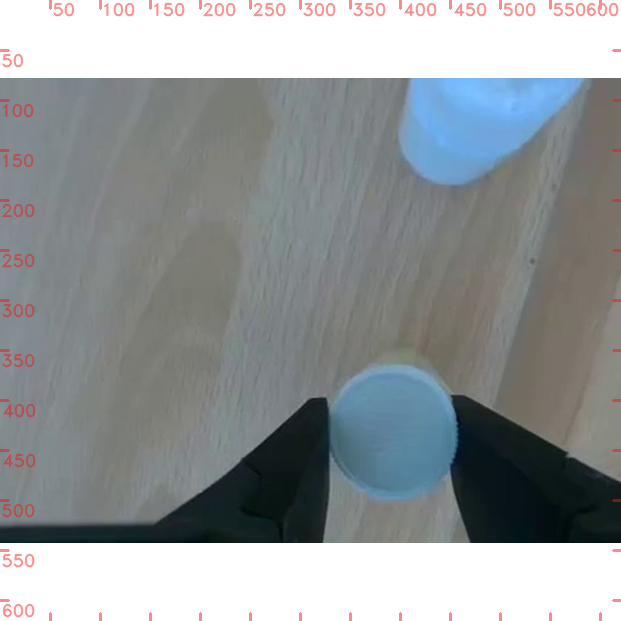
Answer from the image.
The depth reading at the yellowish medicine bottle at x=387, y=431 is 9.8 centimetres.
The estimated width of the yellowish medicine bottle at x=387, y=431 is 2.8 centimetres.
